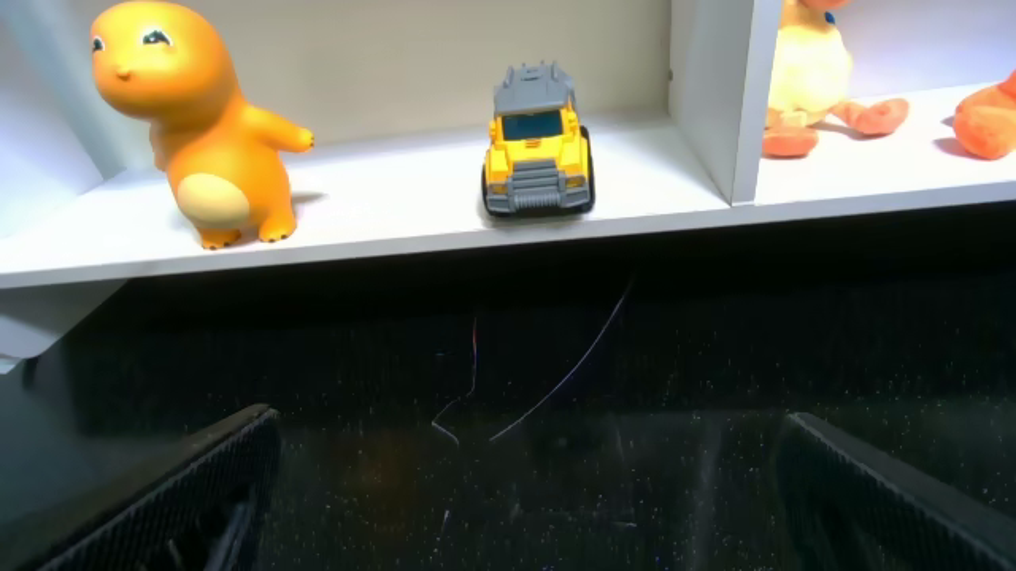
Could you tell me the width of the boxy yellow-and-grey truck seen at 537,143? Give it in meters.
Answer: 0.055 meters wide.
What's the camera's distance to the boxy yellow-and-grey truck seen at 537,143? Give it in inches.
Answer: Looks like 10.6 inches.
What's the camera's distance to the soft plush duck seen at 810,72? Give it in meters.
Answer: It's roughly 0.308 meters from the lens.
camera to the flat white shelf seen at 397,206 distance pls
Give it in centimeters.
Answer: Roughly 33.8 centimeters from the viewpoint.
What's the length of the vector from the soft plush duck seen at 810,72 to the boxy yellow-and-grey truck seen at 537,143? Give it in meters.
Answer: I get 0.181 meters.
